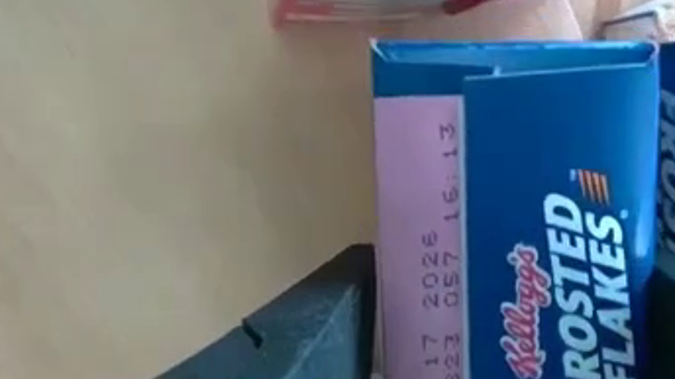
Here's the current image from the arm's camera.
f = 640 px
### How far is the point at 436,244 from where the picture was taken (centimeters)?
8.9 cm.

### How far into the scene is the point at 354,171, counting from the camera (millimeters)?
211 mm.

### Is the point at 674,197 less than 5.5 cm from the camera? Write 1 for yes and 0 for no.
0

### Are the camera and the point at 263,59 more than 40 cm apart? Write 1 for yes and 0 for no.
0

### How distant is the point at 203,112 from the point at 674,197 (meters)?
0.139 m.

